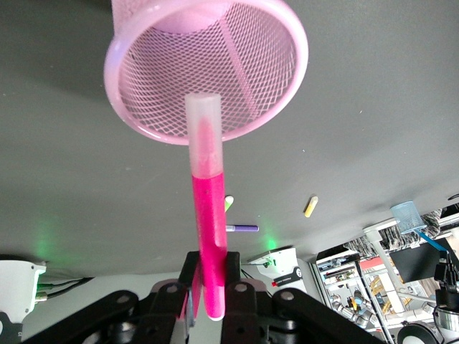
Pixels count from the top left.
Swinging the camera to the right, is the blue cup lost from view earlier or later than the middle of the current shot?
=> later
To centre the blue cup in the next shot, should the wrist yaw left or right?
=> right
